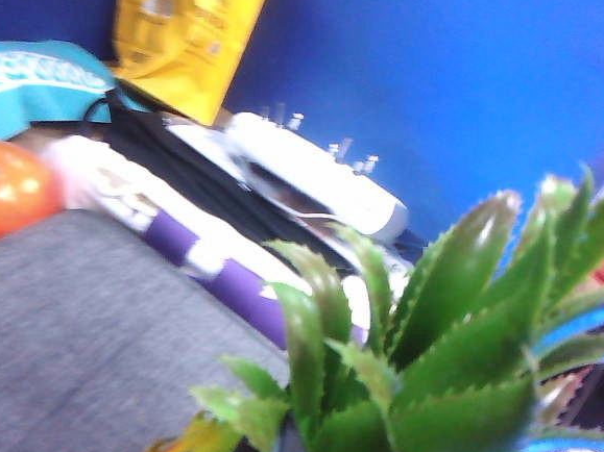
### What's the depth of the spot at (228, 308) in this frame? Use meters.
It's about 0.318 meters away.

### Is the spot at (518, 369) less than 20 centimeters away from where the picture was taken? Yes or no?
Yes.

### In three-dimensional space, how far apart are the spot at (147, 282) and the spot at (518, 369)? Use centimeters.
It comes to 25.5 centimeters.

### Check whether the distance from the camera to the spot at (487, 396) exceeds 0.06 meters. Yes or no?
Yes.

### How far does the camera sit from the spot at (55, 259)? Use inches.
It's about 10.9 inches away.

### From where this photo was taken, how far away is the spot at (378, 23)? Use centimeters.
About 55.8 centimeters from the camera.

